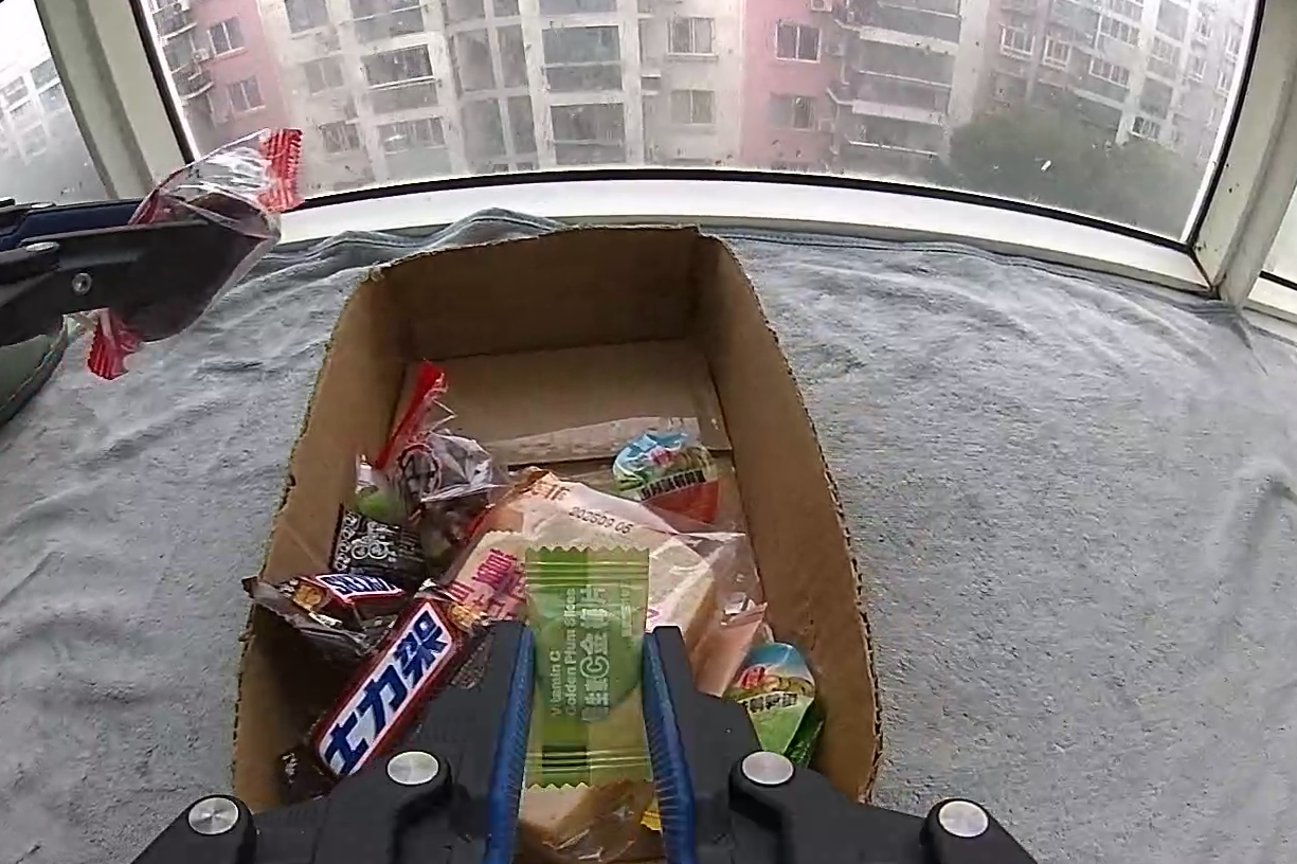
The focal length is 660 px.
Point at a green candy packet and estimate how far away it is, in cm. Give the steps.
Pixel: (584, 610)
Opposite edges: (585, 548), (588, 783)
Size in pixels = √((588 − 585)² + (783 − 548)²) = 235 px
Physical size ≈ 4.6 cm
Distance = focal length × physical size ÷ size in pixels = 660 × 4.6 ÷ 235 = 12.9 cm
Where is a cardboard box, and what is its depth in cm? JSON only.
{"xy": [566, 342], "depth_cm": 32.0}
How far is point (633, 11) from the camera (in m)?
0.32
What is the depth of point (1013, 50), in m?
0.28
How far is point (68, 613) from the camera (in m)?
0.25
